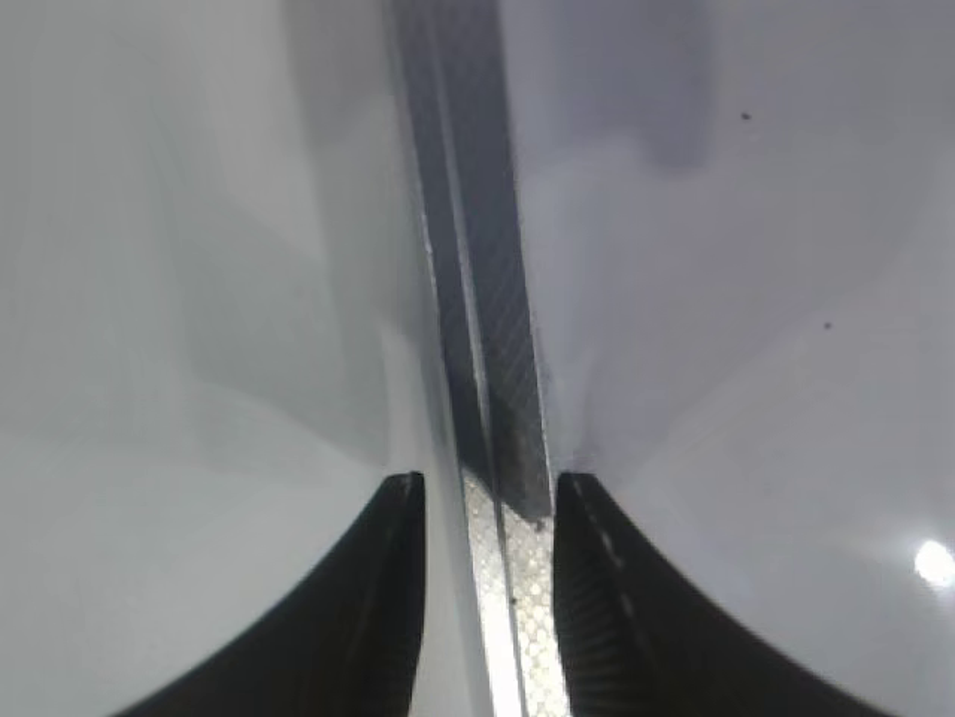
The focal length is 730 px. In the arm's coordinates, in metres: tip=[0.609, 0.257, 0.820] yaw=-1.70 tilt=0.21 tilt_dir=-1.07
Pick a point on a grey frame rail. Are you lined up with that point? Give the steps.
Grey frame rail: at (478, 299)
Where the gripper would land: (478, 492)
Error right in the image ≈ -0.001 m
Error up in the image ≈ 0.036 m
Image right, in the arm's axes = (cos(yaw), sin(yaw)) = (cos(-1.70), sin(-1.70)) = (-0.129, -0.992)
Image up, in the arm's axes = (-sin(yaw), cos(yaw)) = (0.992, -0.129)
Move = error right · image right + error up · image up = -0.001 · (-0.129, -0.992) + 0.036 · (0.992, -0.129) = (0.036, -0.004) m
New position = tip + move = (0.609, 0.257) + (0.036, -0.004) = (0.645, 0.253) m
Distance to move = √(0.036² + (-0.004)²) = 0.036 m
Lined up (within 0.02 m)? 0.036 ≥ 0.02, so no
